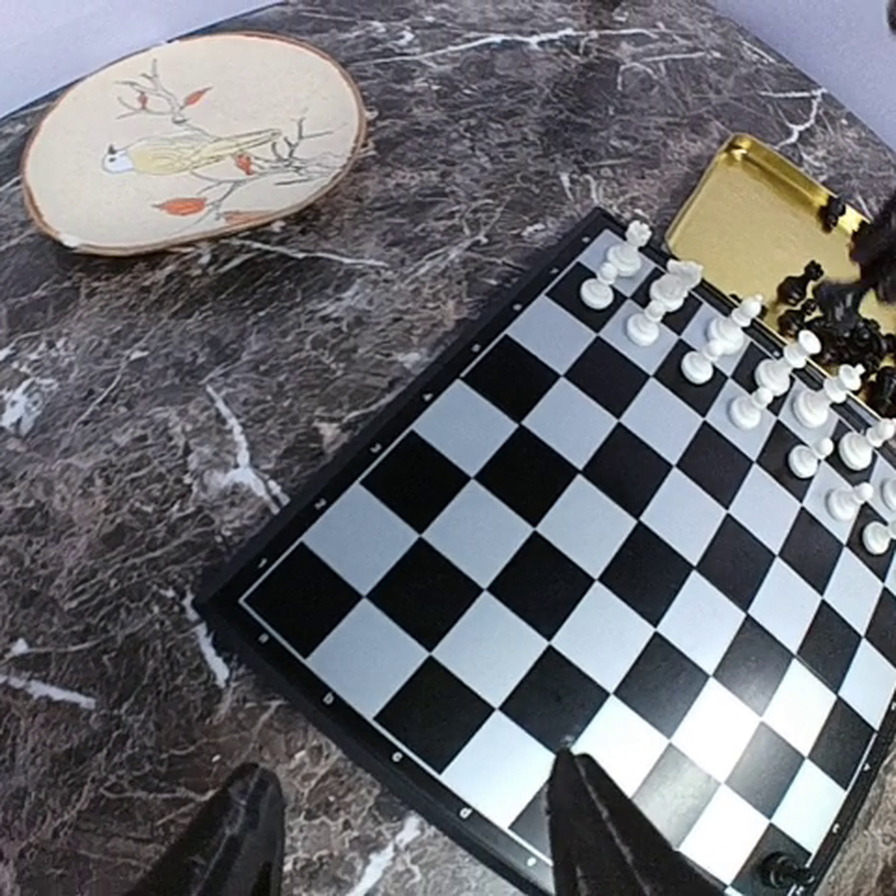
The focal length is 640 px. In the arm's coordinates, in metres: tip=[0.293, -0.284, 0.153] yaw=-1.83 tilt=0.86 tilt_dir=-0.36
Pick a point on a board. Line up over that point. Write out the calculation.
Board: pixel (549, 559)
Going straight down, the gripper lands at: (377, 758)
Error right in the picture ≈ 0.066 m
Error up in the picture ≈ 0.072 m
Picture right, in the arm's axes = (cos(yaw), sin(yaw)) = (cos(-1.83), sin(-1.83)) = (-0.256, -0.967)
Picture up, in the arm's axes = (-sin(yaw), cos(yaw)) = (0.967, -0.256)
Move = error right × picture right + error up × picture up = 0.066 × (-0.256, -0.967) + 0.072 × (0.967, -0.256) = (0.053, -0.082) m
Target = tip + move = (0.293, -0.284) + (0.053, -0.082) = (0.346, -0.366) m
Distance to move = √(0.053² + (-0.082)²) = 0.098 m
Lined up to begin with (within 0.02 m)? 0.098 ≥ 0.02, so no
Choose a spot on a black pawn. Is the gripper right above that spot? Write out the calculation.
Black pawn: pixel (784, 872)
Going straight down, the gripper lands at: (377, 758)
Error right in the picture ≈ 0.158 m
Error up in the picture ≈ -0.066 m
Picture right, in the arm's axes = (cos(yaw), sin(yaw)) = (cos(-1.83), sin(-1.83)) = (-0.256, -0.967)
Picture up, in the arm's axes = (-sin(yaw), cos(yaw)) = (0.967, -0.256)
Move = error right × picture right + error up × picture up = 0.158 × (-0.256, -0.967) + (-0.066) × (0.967, -0.256) = (-0.104, -0.136) m
Target = tip + move = (0.293, -0.284) + (-0.104, -0.136) = (0.189, -0.420) m
Distance to move = √((-0.104)² + (-0.136)²) = 0.171 m
Lined up (within 0.02 m)? 0.171 ≥ 0.02, so no
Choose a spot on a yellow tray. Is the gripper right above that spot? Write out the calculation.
Yellow tray: pixel (747, 223)
Going straight down, the gripper lands at: (377, 758)
Error right in the picture ≈ 0.234 m
Error up in the picture ≈ 0.287 m
Picture right, in the arm's axes = (cos(yaw), sin(yaw)) = (cos(-1.83), sin(-1.83)) = (-0.256, -0.967)
Picture up, in the arm's axes = (-sin(yaw), cos(yaw)) = (0.967, -0.256)
Move = error right × picture right + error up × picture up = 0.234 × (-0.256, -0.967) + 0.287 × (0.967, -0.256) = (0.218, -0.300) m
Target = tip + move = (0.293, -0.284) + (0.218, -0.300) = (0.511, -0.584) m
Distance to move = √(0.218² + (-0.300)²) = 0.371 m
Lined up (within 0.02 m)? 0.371 ≥ 0.02, so no
